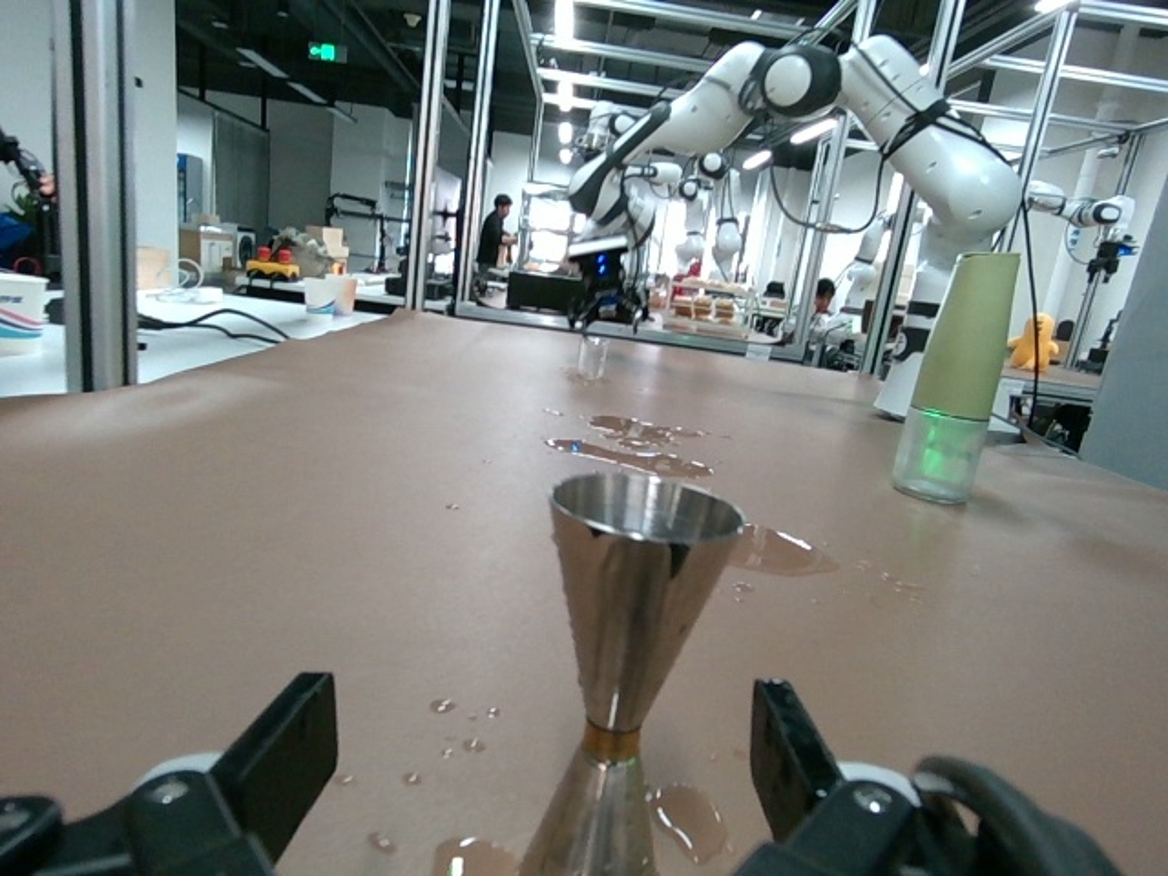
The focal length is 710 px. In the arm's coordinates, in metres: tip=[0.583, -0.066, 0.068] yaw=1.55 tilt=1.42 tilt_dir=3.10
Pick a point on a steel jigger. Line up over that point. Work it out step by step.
Steel jigger: at (643, 542)
Where the gripper would land: (545, 713)
Error right in the image ≈ 0.016 m
Error up in the image ≈ -0.004 m
Image right, in the arm's axes = (cos(yaw), sin(yaw)) = (cos(1.55), sin(1.55)) = (0.021, 1.000)
Image up, in the arm's axes = (-sin(yaw), cos(yaw)) = (-1.000, 0.021)
Move = error right × image right + error up × image up = 0.016 × (0.021, 1.000) + (-0.004) × (-1.000, 0.021) = (0.004, 0.016) m
New position = tip + move = (0.583, -0.066) + (0.004, 0.016) = (0.587, -0.050) m
Length of the move = √(0.004² + 0.016²) = 0.016 m
Lined up to begin with (within 0.02 m)? 0.016 < 0.02, so yes
